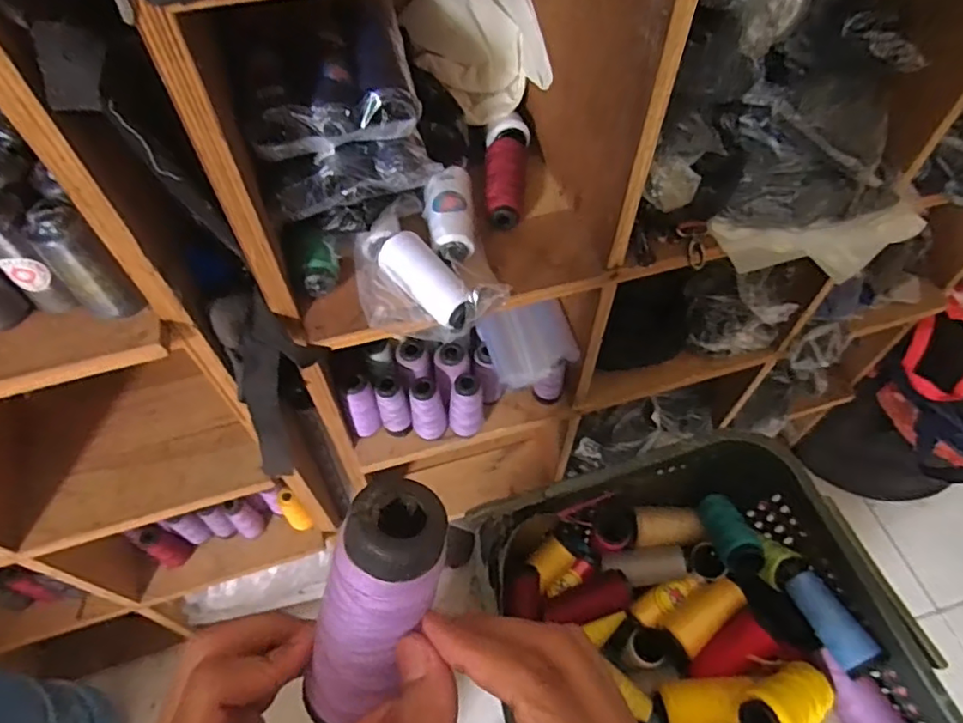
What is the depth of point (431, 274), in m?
0.546
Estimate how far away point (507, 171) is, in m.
0.651
